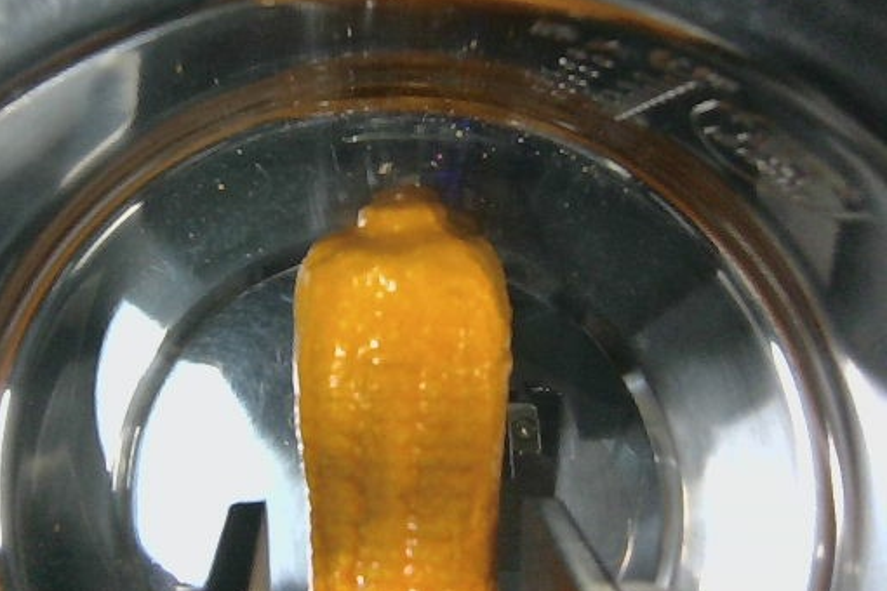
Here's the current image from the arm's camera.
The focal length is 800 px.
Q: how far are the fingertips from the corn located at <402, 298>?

Approx. 54mm.

